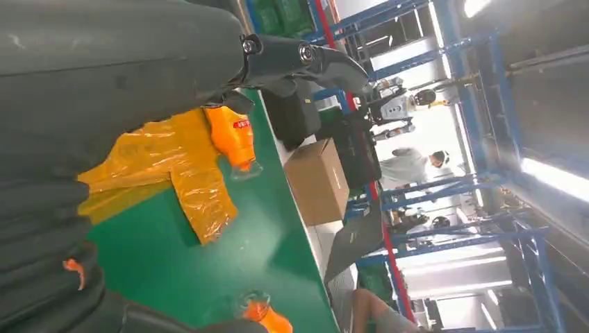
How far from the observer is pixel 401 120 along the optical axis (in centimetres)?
257.8

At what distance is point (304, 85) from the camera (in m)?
0.94

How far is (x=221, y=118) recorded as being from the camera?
519 mm

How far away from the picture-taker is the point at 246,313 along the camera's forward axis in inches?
18.48
